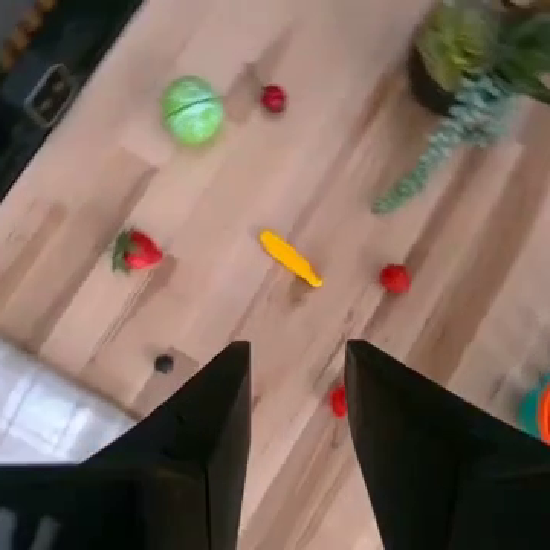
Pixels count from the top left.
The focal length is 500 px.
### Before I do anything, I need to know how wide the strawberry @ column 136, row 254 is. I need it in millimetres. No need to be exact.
35mm, roughly.

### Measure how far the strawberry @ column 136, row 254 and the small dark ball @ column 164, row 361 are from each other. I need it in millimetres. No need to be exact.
Close to 89mm.

